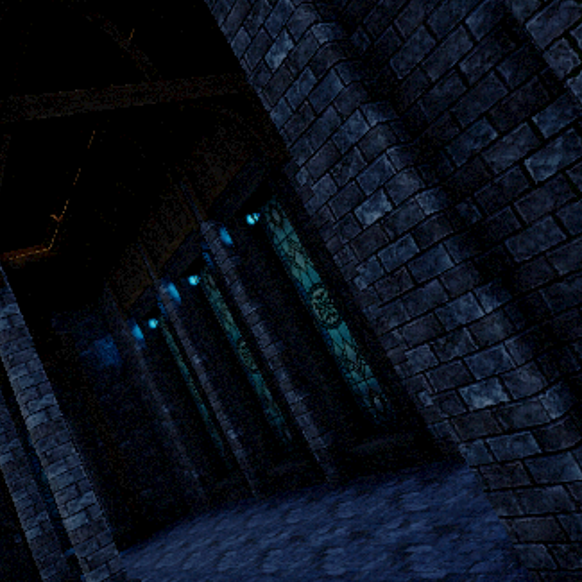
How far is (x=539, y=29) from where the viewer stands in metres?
3.23

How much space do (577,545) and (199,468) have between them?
1296 centimetres

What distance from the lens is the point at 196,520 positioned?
14.8 metres

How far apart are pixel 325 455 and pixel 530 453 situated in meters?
7.41

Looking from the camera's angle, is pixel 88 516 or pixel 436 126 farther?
pixel 88 516

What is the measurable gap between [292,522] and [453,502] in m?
3.54

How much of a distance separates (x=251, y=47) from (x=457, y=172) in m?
2.01

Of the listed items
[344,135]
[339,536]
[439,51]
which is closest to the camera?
[439,51]

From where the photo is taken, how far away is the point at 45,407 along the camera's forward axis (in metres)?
8.55

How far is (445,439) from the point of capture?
8869 mm

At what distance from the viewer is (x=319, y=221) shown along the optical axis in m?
9.40

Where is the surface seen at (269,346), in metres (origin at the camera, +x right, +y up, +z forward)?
(-0.51, -1.09, 11.39)

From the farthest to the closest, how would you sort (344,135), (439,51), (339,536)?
(339,536)
(344,135)
(439,51)

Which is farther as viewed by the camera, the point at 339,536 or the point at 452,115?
the point at 339,536

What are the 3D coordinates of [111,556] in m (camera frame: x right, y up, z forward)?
(-2.70, -3.94, 8.27)

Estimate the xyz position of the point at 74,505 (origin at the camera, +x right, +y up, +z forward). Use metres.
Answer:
(-3.28, -3.22, 8.24)

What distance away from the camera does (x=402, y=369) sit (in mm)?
9072

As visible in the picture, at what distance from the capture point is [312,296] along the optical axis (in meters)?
10.8

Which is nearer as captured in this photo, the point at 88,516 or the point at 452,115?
the point at 452,115

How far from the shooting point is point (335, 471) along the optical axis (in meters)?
11.0

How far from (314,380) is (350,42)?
760 centimetres

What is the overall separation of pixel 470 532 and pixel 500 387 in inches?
108

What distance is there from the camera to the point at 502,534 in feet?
18.8
